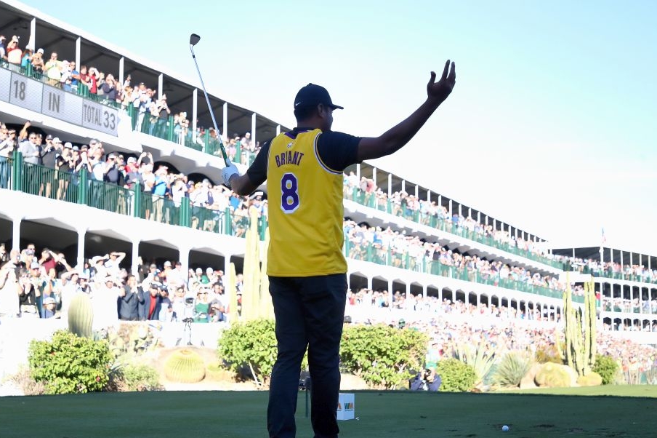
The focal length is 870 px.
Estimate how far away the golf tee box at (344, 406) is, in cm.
711.3
